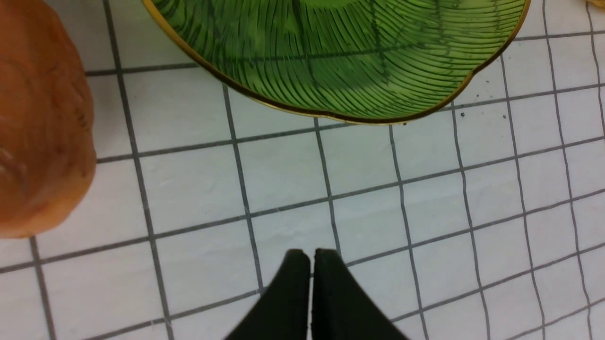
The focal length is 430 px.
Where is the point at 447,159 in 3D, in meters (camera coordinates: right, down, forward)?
(0.093, -0.010, 0.276)

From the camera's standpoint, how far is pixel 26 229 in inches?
5.91

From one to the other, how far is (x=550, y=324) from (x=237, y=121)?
26.5cm

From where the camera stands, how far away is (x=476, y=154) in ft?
0.936

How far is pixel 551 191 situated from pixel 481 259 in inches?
3.21

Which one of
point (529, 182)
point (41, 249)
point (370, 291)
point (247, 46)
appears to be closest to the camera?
point (41, 249)

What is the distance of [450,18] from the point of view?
26.6cm

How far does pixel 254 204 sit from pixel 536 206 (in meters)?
0.207

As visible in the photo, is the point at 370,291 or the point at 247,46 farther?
the point at 370,291

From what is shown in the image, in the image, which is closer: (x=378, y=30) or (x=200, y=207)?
(x=200, y=207)

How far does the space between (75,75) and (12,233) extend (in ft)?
0.200

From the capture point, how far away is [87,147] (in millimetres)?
159

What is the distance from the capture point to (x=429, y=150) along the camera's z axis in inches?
10.66

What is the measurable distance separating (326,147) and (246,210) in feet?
0.192

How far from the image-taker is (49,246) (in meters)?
0.190

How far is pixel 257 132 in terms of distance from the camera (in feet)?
0.746

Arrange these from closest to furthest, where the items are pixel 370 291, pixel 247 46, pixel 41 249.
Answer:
pixel 41 249 → pixel 247 46 → pixel 370 291

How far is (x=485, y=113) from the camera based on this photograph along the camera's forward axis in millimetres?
289

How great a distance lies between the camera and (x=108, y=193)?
0.199 metres

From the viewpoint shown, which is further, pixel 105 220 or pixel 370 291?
pixel 370 291

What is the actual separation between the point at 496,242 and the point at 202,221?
0.198 metres

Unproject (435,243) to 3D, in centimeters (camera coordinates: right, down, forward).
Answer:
(8.3, 4.3, 27.0)

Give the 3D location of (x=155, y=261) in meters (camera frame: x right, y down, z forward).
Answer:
(-0.072, 0.042, 0.207)
